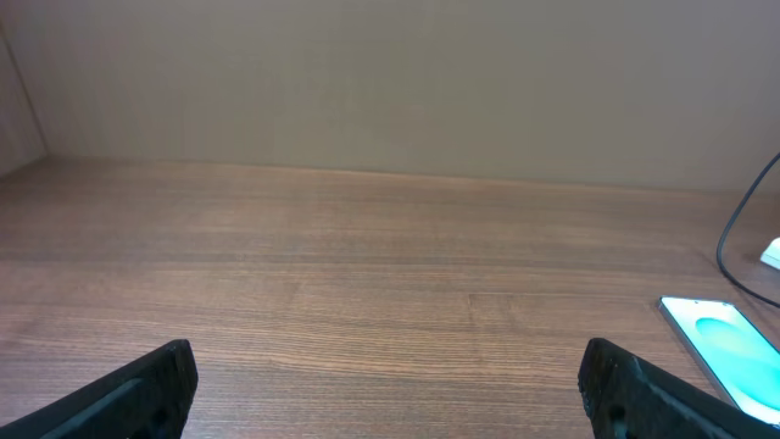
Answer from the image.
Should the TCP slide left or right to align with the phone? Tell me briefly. Should be right.
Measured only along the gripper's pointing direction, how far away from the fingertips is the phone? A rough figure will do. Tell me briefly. About 17 cm, forward only.
